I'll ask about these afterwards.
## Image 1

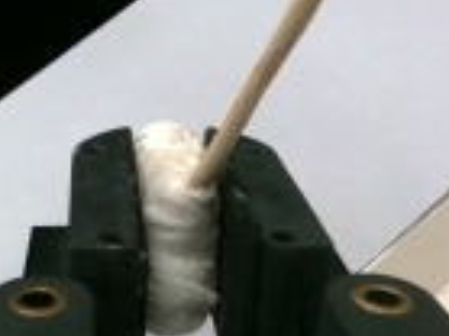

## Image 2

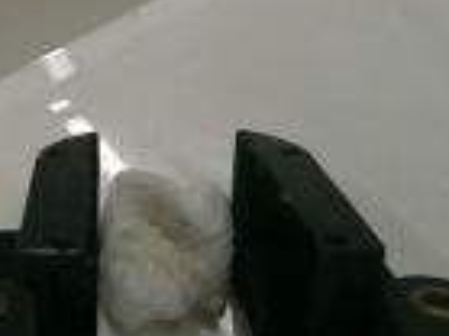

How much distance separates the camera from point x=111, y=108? 13 centimeters
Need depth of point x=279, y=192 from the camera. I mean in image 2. 8 centimeters
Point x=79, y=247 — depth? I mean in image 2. 7 centimeters
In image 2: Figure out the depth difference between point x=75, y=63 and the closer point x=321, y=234 6 centimeters
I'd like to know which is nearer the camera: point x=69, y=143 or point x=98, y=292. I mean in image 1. point x=98, y=292
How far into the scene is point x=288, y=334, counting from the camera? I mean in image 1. 8 centimeters
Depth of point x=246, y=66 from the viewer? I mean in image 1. 34 centimeters
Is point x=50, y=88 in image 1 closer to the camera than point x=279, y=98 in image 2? no
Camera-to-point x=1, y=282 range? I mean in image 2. 7 centimeters
